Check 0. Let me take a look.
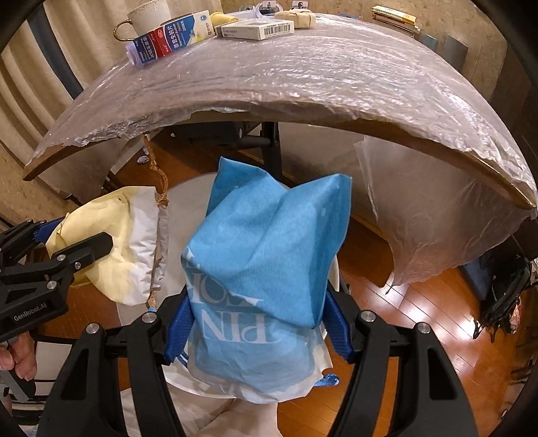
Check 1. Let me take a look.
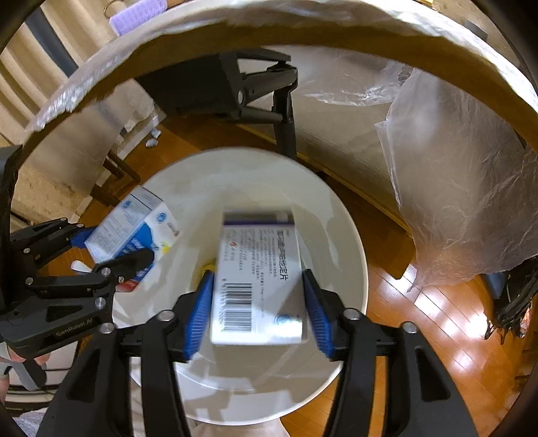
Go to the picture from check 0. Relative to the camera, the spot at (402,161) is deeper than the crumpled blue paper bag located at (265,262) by 13.4 in.
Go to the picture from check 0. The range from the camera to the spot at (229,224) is 3.7 in.
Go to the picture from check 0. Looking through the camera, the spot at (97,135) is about 4.5 in away.
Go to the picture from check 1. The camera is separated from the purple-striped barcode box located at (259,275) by 4.4 in.
